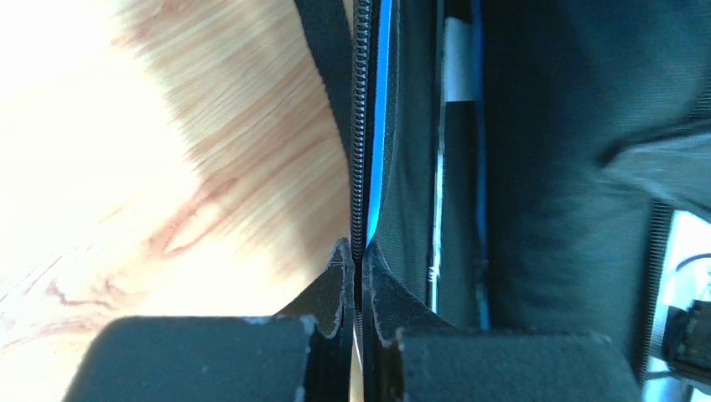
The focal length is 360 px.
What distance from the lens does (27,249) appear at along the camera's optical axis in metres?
0.145

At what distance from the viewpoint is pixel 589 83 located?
0.417 feet

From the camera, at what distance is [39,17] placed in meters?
0.136

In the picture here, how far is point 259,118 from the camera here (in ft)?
0.612

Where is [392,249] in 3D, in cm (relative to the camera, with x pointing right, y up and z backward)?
(1.8, -2.6, -21.3)

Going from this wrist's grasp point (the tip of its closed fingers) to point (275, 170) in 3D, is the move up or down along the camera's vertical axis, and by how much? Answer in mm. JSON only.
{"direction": "up", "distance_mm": 36}

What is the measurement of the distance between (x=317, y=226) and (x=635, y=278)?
15.6 centimetres

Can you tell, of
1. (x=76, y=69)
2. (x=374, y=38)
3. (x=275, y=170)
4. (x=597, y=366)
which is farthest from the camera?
(x=275, y=170)

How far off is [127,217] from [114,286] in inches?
1.28

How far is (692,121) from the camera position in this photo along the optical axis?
0.113 m

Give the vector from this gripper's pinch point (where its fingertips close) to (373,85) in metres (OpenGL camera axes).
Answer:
(0.005, 0.053, 0.041)

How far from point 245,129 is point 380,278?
11.9 cm

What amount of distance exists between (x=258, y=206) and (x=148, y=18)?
98 millimetres

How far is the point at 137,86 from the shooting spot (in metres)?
0.156

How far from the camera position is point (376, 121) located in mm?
113

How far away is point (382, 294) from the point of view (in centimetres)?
9.1

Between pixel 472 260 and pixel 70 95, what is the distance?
212mm

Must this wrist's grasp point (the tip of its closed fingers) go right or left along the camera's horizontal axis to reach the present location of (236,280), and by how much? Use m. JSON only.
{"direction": "left", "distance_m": 0.066}

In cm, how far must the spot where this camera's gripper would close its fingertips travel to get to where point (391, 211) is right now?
6.3

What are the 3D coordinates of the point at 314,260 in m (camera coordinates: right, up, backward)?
(-0.028, -0.034, -0.217)

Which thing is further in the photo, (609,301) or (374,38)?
(609,301)

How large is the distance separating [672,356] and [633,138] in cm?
39.6

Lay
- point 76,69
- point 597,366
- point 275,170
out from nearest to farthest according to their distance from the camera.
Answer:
point 597,366, point 76,69, point 275,170

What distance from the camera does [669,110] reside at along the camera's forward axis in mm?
115

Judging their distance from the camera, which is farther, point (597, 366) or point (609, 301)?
point (609, 301)

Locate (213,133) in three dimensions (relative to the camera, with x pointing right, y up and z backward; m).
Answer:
(-0.072, 0.035, -0.176)
